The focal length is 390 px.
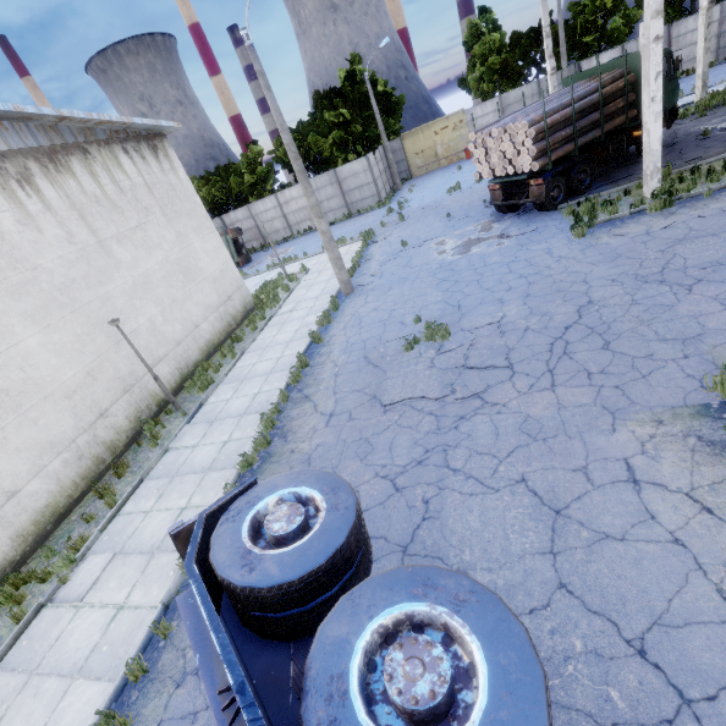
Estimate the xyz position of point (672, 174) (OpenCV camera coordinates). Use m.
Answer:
(11.15, -6.81, 14.34)

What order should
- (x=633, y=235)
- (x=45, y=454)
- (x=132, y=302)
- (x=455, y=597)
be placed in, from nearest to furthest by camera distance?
(x=455, y=597) < (x=45, y=454) < (x=633, y=235) < (x=132, y=302)

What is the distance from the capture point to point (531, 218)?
626 inches

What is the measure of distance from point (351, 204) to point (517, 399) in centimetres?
2847

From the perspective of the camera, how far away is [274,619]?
2.83 m

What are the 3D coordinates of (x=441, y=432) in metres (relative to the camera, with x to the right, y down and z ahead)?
(1.49, 1.30, 7.42)

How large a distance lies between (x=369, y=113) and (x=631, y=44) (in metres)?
20.5

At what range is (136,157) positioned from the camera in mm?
14029

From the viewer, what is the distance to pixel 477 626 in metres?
2.18

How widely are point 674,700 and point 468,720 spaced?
300cm

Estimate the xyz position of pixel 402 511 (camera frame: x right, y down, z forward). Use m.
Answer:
(0.63, 2.36, 6.23)

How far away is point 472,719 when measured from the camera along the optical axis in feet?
5.98

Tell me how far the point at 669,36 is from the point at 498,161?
28.3 m

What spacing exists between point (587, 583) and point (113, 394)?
39.7 ft

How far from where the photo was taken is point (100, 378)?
11058 mm

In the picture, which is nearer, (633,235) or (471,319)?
(471,319)

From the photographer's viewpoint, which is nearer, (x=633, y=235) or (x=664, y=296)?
(x=664, y=296)

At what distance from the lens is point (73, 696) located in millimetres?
5499

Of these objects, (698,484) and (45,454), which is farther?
(45,454)

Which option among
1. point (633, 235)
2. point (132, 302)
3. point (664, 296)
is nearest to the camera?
point (664, 296)

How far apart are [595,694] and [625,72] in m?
19.2

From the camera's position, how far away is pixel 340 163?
106ft

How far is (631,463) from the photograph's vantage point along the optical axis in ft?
18.3
